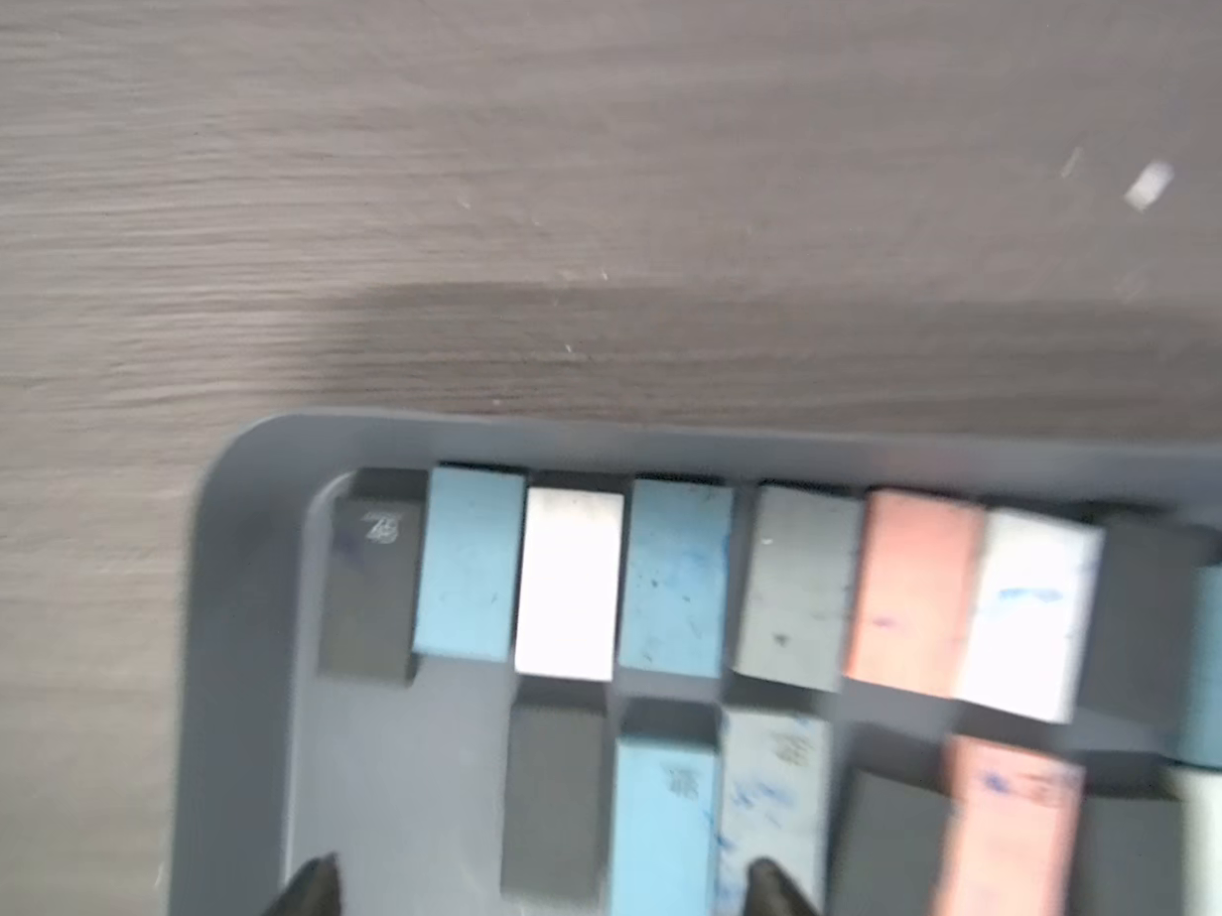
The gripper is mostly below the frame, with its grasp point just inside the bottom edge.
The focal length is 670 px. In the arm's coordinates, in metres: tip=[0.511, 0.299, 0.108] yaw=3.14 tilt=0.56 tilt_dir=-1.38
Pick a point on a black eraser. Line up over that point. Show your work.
Black eraser: at (550, 797)
Where the gripper would land: (595, 748)
Error right in the image ~ -0.012 m
Error up in the image ~ -0.012 m
Image right, in the arm's axes = (cos(yaw), sin(yaw)) = (cos(3.14), sin(3.14)) = (-1.000, 0.002)
Image up, in the arm's axes = (-sin(yaw), cos(yaw)) = (-0.002, -1.000)
Move = error right * image right + error up * image up = -0.012 * (-1.000, 0.002) + (-0.012) * (-0.002, -1.000) = (0.012, 0.012) m
Target = tip + move = (0.511, 0.299) + (0.012, 0.012) = (0.523, 0.311) m
Length of the move = sqrt(0.012**2 + 0.012**2) = 0.017 m
Lined up before the move (within 0.02 m)? 0.017 < 0.02, so yes
